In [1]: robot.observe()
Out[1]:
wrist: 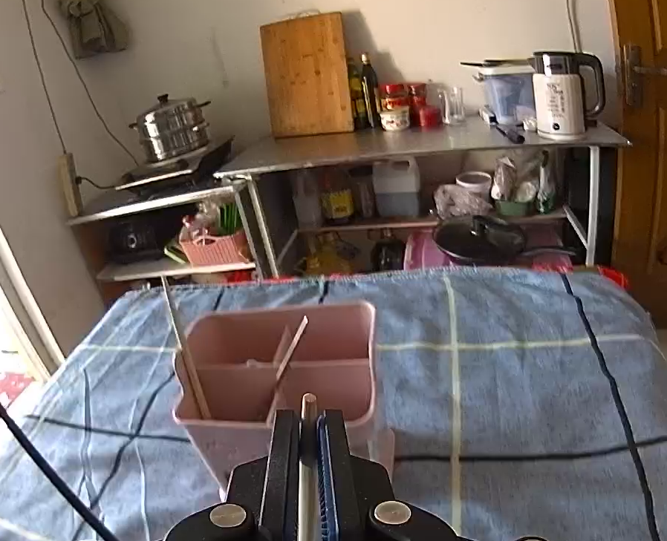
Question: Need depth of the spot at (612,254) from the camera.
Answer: Roughly 1.31 meters.

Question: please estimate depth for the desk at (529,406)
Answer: Around 0.39 meters.

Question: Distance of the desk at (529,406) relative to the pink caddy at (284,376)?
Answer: Roughly 0.23 meters in a straight line.

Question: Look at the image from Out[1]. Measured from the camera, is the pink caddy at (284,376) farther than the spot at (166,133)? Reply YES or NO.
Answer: NO

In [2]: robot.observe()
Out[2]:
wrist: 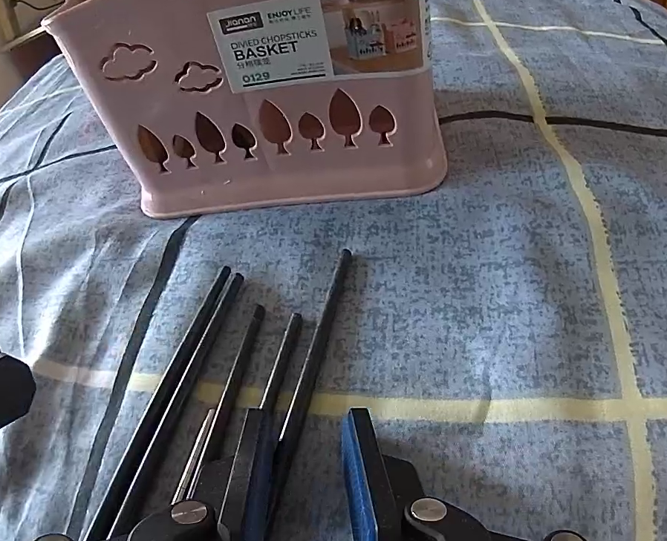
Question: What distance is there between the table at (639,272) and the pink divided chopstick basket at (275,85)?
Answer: About 0.15 meters, straight-line.

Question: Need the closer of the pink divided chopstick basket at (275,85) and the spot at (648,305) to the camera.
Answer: The spot at (648,305) sits closer.

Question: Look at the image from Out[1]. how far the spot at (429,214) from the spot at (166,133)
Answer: Best guess: 0.96 meters.

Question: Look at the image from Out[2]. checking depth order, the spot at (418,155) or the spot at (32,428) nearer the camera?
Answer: Looks like the spot at (32,428).

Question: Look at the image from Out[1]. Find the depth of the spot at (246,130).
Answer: Depth: 1.73 meters.

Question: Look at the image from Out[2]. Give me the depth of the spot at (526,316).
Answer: Maybe 0.14 meters.

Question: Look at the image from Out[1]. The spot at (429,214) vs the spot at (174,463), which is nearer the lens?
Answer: The nearer one is the spot at (174,463).

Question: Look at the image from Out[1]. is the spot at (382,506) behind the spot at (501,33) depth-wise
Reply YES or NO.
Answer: NO

